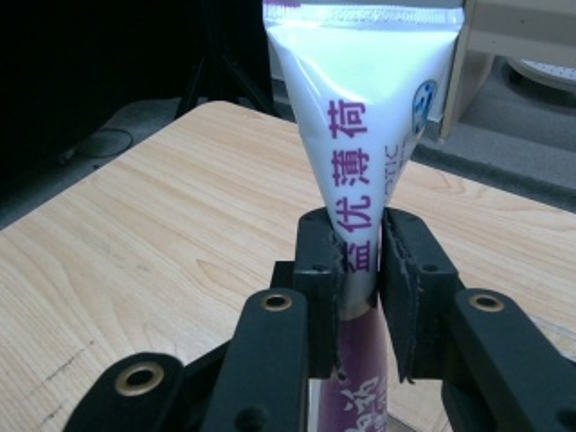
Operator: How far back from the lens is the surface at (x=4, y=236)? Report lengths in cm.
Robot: 32.2 centimeters
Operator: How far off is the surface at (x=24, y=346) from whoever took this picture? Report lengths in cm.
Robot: 24.9 centimeters
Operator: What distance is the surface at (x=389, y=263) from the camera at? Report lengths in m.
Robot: 0.088 meters
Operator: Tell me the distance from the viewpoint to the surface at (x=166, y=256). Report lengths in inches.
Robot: 11.4 inches
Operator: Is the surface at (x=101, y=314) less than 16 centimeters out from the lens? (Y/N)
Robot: N
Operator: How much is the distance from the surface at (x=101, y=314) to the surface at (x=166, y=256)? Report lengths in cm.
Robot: 5.5 centimeters
